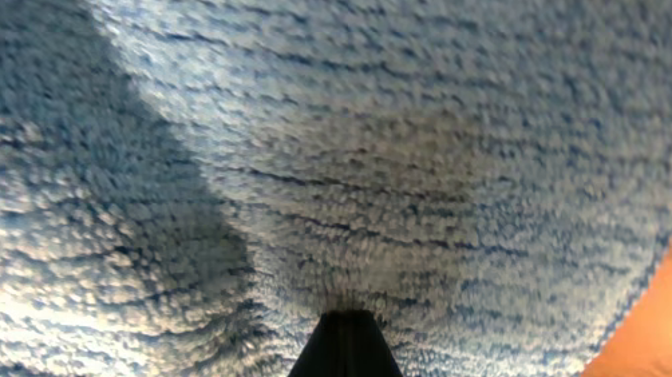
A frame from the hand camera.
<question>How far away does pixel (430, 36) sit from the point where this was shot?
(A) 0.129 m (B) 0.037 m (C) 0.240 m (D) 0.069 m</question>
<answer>D</answer>
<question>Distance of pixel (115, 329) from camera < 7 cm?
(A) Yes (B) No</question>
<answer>B</answer>
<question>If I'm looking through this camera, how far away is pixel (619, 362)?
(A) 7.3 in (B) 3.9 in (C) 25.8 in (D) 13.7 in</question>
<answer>B</answer>
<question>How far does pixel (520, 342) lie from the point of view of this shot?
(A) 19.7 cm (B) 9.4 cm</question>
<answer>B</answer>
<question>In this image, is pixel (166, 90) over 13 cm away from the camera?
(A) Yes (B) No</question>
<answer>B</answer>
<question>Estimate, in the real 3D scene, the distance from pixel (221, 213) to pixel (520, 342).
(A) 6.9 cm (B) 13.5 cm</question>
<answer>A</answer>
